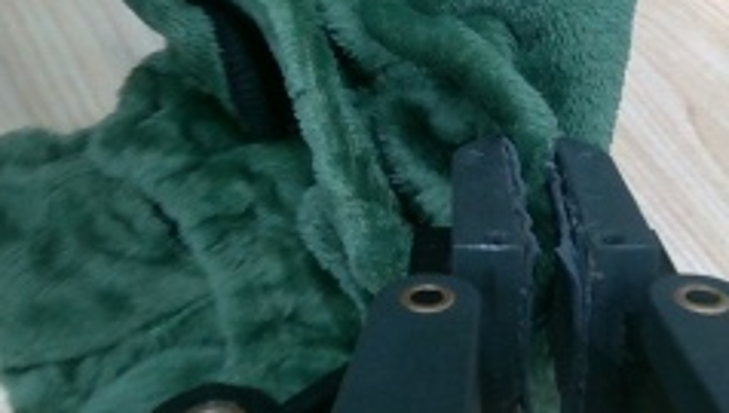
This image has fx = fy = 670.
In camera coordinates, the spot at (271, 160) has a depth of 178 mm.
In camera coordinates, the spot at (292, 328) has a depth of 165 mm.
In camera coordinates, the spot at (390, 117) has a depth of 127 mm.
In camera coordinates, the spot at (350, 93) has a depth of 132 mm.
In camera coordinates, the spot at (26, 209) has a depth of 191 mm.
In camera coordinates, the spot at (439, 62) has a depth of 110 mm.
